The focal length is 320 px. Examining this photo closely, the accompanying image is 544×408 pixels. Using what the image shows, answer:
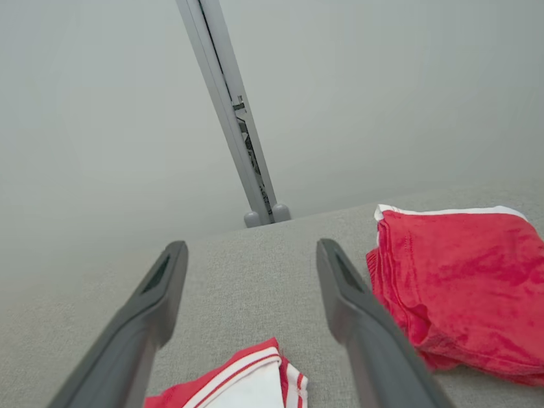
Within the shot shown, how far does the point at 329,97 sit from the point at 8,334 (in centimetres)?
65.5

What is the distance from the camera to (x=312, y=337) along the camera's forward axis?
0.905ft

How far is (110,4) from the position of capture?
1.847 feet

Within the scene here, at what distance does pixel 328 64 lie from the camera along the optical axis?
619 mm

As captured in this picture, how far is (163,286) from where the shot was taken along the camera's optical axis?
8.2 centimetres

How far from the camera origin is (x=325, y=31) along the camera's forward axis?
592mm

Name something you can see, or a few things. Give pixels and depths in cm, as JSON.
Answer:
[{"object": "garment", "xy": [229, 403], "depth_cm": 21.9}]

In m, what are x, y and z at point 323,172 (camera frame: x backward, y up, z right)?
(-0.727, 0.068, 0.112)

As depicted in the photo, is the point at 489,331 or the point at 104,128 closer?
the point at 489,331

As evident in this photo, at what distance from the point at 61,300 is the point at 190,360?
275 millimetres

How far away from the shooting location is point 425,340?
0.660 ft

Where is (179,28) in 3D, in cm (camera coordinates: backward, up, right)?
(-58.5, 32.0, -16.8)

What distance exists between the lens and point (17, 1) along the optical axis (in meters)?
0.554

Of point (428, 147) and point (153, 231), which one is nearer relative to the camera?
point (428, 147)

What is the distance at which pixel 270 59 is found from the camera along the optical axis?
2.018 feet

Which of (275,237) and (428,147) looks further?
(428,147)

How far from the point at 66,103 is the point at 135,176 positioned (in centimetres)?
20.1

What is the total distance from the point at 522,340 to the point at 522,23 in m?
0.611
